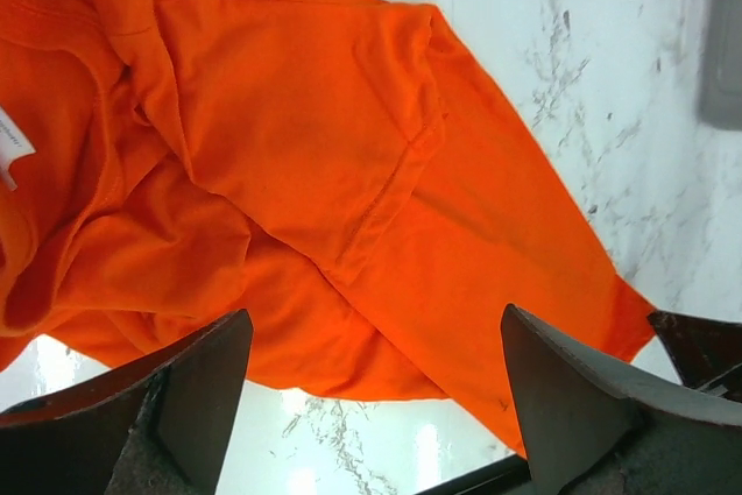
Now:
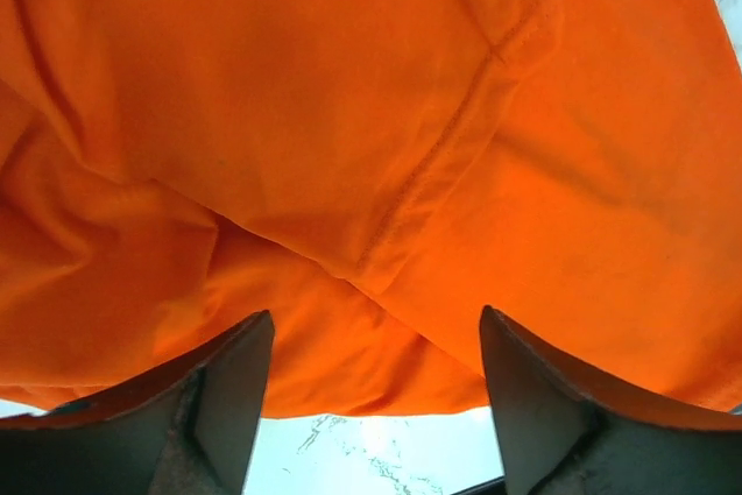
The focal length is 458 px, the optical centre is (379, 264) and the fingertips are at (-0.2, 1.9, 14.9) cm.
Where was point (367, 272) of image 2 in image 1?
[342, 266]
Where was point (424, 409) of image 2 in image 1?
[379, 394]
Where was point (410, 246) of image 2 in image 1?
[368, 253]
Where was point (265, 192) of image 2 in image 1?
[284, 210]
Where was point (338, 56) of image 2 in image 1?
[327, 138]
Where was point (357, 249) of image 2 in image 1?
[335, 252]
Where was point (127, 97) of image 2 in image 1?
[220, 148]
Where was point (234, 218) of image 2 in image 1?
[264, 225]
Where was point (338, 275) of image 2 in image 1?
[324, 267]
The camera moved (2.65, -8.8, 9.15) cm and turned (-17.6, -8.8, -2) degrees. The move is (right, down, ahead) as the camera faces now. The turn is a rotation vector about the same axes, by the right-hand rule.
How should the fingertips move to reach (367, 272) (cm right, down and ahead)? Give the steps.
Same point in image 1: (342, 266)
Lens distortion: small
Without the rotation = (342, 266) rotated by (17.6, 8.8, 2) degrees = (415, 121)
Disparity in y = 121 − 272 = -151 px
Pixels from centre = 121 − 264 = -143 px
Depth = (focal length × move down − pixels from centre × move ahead) / disparity = (458 × (-8.8) − (-143) × 9.15) / (-151) = (-4030.4 − (-1308.45)) / (-151) = -2721.95 / (-151) = 18.0 cm
Right of the camera = (x − centre x) × depth / focal length = (367 − 379) × 18.0 / 458 = -0.5 cm
Down from the camera = (y − centre y) × depth / focal length = (272 − 264) × 18.0 / 458 = 0.3 cm
Offset = (right, down, depth) − fingertips = (-0.5, 0.3, 18.0) − (-0.2, 1.9, 14.9) = (-0.3, -1.6, 3.1) cm
Between the fingers? no
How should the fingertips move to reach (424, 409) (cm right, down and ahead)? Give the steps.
Same point in image 1: (379, 394)
Lens distortion: small
Without the rotation = (379, 394) rotated by (17.6, 8.8, 2) degrees = (447, 252)
Disparity in y = 252 − 409 = -157 px
Pixels from centre = 252 − 264 = -12 px
Depth = (focal length × move down − pixels from centre × move ahead) / disparity = (458 × (-8.8) − (-12) × 9.15) / (-157) = (-4030.4 − (-109.8)) / (-157) = -3920.6 / (-157) = 25.0 cm
Right of the camera = (x − centre x) × depth / focal length = (424 − 379) × 25.0 / 458 = 2.5 cm
Down from the camera = (y − centre y) × depth / focal length = (409 − 264) × 25.0 / 458 = 7.9 cm
Offset = (right, down, depth) − fingertips = (2.5, 7.9, 25.0) − (-0.2, 1.9, 14.9) = (2.7, 6.0, 10.1) cm
Between the fingers? no
